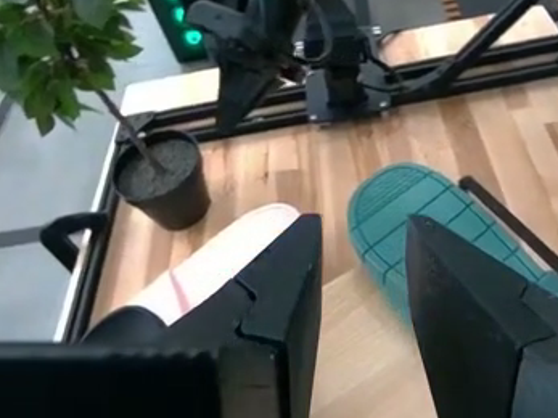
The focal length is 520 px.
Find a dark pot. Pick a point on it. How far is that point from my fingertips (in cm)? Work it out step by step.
Where the fingertips would meet: at (373, 241), depth ≈ 11.0 cm
Dark pot: at (172, 203), depth ≈ 66.9 cm
Forward = object depth - fingertip depth = 66.9 - 11.0 = 55.9 cm
Right of the fingertips ≈ -20.6 cm
Down from the fingertips ≈ 4.9 cm
Distance = √(forward² + right² + down²) = √(55.9² + (-20.6)² + 4.9²) = 59.8 cm
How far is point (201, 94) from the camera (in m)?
0.913
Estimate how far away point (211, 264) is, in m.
0.608
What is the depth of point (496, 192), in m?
0.672
